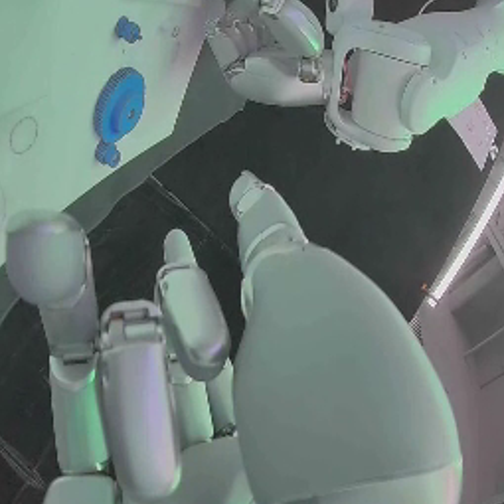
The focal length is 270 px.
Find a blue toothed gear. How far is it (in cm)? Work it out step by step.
Position in the image: (119, 107)
Edges: (102, 141), (137, 72)
Size in the image = √((137 − 102)² + (141 − 72)²) = 77 px
Real size ≈ 5.9 cm
Depth = focal length × real size / size in the image = 270 × 5.9 / 77 = 20.7 cm
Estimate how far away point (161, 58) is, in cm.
23.5
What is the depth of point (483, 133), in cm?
90.6
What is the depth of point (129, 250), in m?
0.81
